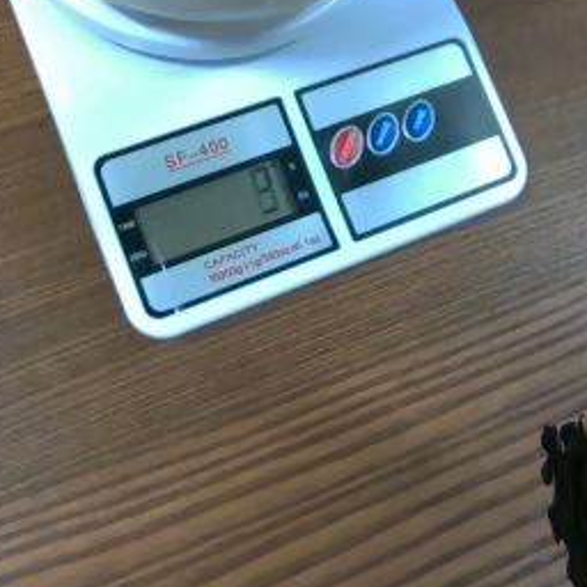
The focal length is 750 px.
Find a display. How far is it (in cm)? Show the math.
Pixel: (239, 200)
Endpoints: (146, 238), (287, 185)
Size in pixels = √((287 - 146)² + (238 - 185)²) = 151 px
True size ≈ 5.1 cm
Distance from the camera = focal length · true size / size in pixels = 750 · 5.1 / 151 = 25.3 cm
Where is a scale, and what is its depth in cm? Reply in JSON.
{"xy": [271, 163], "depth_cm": 25.2}
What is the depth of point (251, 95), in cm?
25.5
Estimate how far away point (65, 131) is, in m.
0.244
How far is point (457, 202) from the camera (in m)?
0.260
